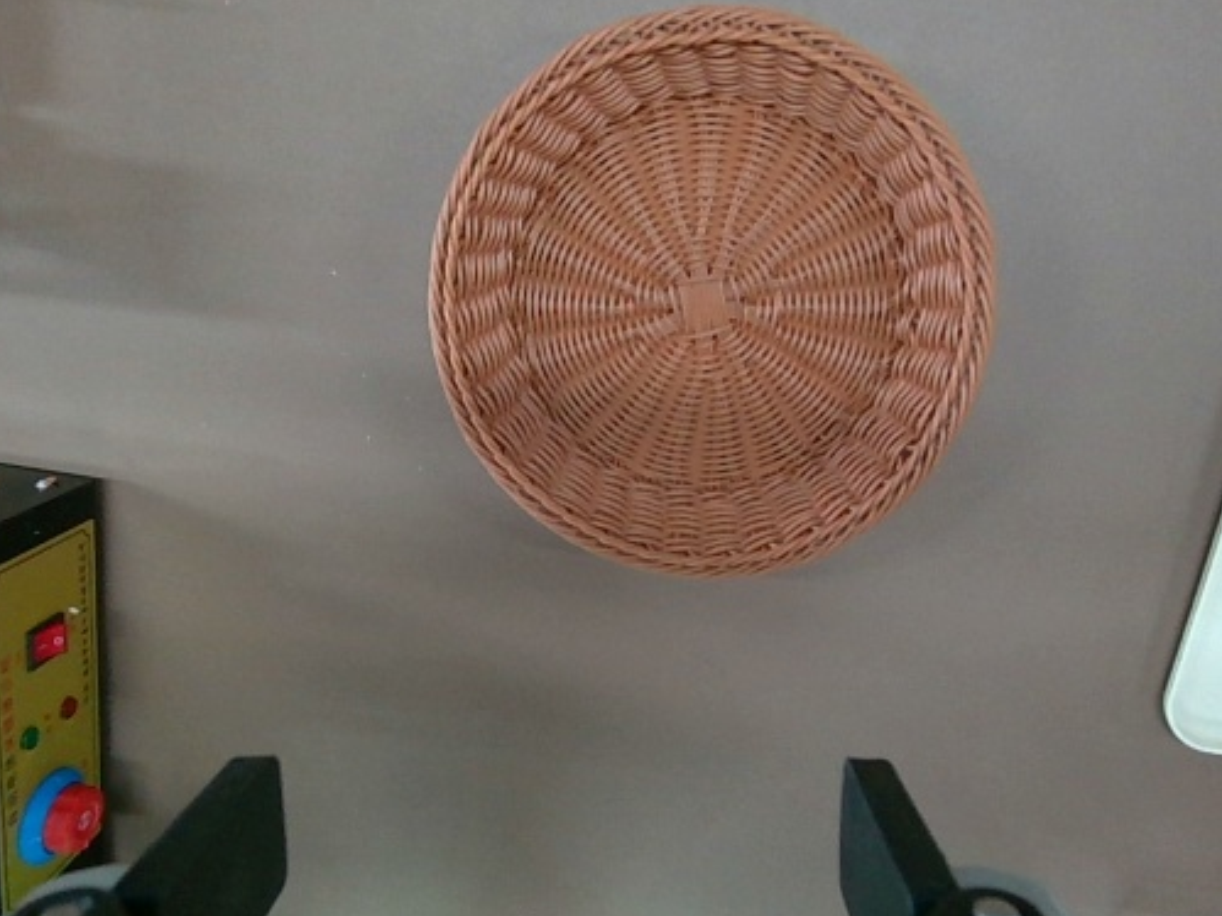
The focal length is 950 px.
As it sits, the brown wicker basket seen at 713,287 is 5.9 cm tall.
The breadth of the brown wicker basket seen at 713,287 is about 28.8 cm.
